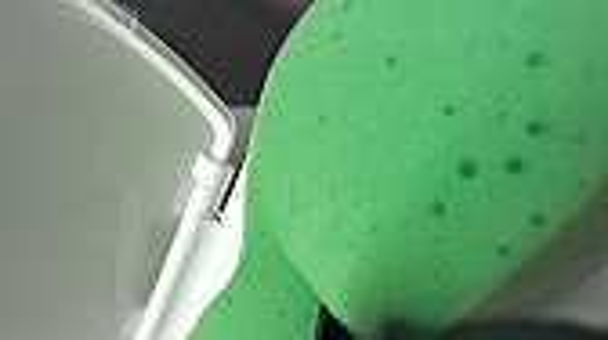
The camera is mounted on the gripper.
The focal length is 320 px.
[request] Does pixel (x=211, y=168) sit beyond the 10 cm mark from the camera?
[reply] Yes
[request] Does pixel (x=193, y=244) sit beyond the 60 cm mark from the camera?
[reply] No
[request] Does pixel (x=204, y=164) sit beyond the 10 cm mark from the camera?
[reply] Yes
